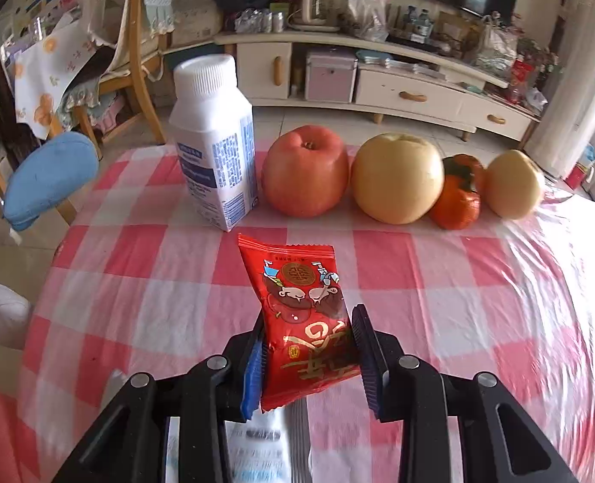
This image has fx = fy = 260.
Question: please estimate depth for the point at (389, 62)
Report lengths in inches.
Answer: That's 38.0 in.

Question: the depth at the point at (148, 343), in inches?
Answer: It's 6.3 in away.

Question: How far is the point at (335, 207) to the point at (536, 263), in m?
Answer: 0.239 m or so.

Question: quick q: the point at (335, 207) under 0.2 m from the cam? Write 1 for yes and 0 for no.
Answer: 0

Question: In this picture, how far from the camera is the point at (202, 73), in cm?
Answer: Close to 12.4 cm.

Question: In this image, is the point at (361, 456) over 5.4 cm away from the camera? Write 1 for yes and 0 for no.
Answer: 1

